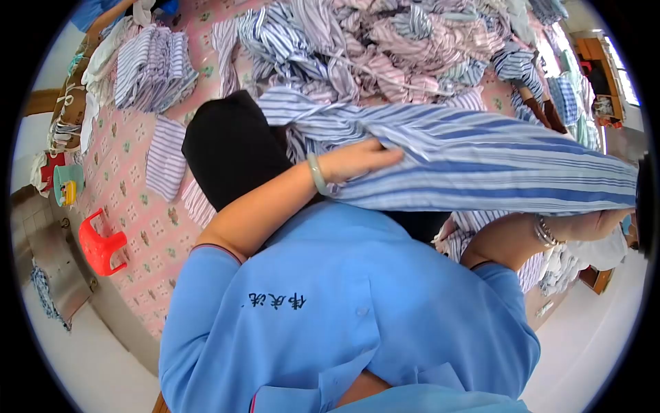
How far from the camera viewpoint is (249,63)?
0.610 m

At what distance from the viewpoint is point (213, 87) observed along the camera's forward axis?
63.6 centimetres

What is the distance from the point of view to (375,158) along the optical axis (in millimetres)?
276

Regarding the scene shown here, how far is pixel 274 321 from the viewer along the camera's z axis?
0.154 meters

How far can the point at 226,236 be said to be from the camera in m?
0.275

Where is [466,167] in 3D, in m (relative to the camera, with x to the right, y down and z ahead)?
(0.133, -0.040, 0.177)

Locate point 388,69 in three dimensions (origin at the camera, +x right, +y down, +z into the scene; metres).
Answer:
(0.178, -0.438, 0.554)

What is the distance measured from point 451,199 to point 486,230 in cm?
13.9

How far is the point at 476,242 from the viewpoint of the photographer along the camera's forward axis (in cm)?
29.4

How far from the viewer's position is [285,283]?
0.635 ft

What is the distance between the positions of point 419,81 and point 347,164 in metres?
0.545

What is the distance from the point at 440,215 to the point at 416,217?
0.058m

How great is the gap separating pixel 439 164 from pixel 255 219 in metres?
0.250

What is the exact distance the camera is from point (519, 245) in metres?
0.201

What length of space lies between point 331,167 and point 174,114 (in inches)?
31.72

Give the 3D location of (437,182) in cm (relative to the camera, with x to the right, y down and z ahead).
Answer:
(11.9, -2.7, 21.8)

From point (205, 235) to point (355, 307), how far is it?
0.727 feet

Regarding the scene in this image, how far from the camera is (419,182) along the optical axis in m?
0.248
